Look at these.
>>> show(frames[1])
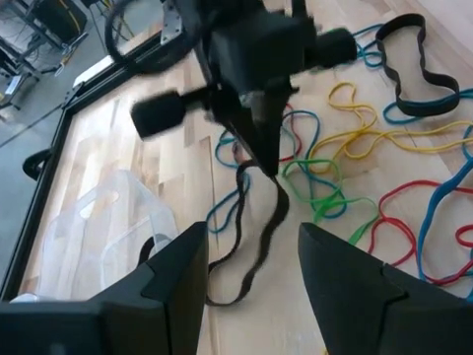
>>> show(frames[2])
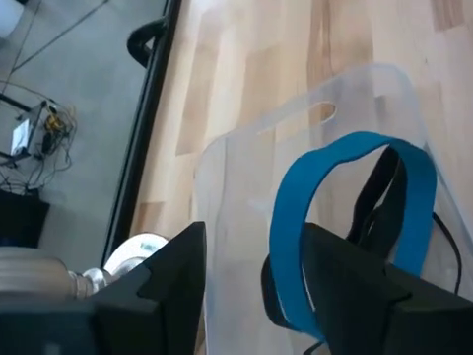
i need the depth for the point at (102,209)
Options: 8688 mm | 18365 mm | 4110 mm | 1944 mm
1944 mm
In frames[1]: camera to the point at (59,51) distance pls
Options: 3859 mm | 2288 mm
3859 mm
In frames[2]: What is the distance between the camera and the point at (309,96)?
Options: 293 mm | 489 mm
293 mm
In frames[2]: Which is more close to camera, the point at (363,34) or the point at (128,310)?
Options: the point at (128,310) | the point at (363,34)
the point at (128,310)
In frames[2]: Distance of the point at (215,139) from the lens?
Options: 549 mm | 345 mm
345 mm
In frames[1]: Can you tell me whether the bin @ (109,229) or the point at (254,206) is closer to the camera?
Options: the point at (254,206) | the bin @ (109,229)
the point at (254,206)
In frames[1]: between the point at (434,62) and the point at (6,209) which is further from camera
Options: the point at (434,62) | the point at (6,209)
the point at (6,209)
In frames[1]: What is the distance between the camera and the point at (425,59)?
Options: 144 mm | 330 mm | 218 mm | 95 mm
330 mm
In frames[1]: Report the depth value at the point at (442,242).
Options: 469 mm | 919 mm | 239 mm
239 mm
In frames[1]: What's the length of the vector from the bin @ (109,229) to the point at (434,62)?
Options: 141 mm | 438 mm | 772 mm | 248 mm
438 mm
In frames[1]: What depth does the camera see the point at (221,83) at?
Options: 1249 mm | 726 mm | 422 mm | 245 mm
245 mm
